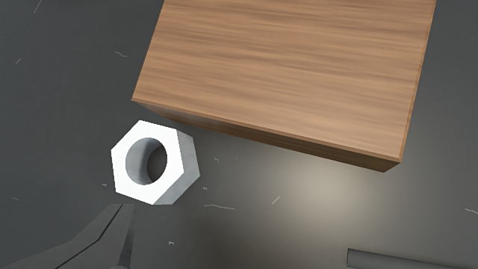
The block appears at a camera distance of 0.106 m.
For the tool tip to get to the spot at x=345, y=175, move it 0.084 m to the right, 0.005 m up and 0.013 m forward.
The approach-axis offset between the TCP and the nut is 0.034 m.
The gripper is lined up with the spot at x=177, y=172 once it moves 0.017 m to the right and 0.005 m up.
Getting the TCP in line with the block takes 0.059 m to the right and 0.047 m up.
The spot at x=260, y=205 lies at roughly 0.135 m from the camera.
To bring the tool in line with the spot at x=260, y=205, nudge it right.
